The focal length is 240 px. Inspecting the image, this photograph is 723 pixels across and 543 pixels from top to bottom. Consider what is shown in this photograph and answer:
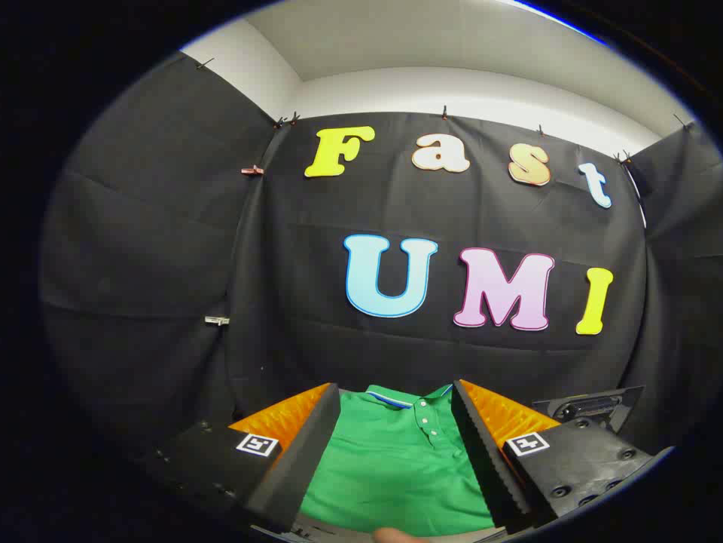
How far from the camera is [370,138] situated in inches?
39.10

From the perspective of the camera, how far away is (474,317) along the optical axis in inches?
30.23

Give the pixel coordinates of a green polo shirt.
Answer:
(393,467)

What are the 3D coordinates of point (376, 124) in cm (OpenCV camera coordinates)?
(4.2, -84.1, 100.2)

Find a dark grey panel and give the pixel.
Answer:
(592, 407)

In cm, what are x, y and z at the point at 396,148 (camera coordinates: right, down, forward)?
(13.4, -63.7, 95.2)

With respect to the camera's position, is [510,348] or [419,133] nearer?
[510,348]

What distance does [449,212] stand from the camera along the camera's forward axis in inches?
33.43

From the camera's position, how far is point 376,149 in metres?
0.973

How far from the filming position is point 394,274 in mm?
870

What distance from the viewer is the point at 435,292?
0.820 metres

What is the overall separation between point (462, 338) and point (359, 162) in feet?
3.048

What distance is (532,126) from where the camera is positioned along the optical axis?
801 millimetres

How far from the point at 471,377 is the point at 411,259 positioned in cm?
55.5

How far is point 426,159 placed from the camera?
915 mm

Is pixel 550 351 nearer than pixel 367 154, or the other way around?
pixel 550 351

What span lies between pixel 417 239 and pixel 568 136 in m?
1.150

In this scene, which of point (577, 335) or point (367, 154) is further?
point (367, 154)

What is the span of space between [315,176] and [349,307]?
683 mm
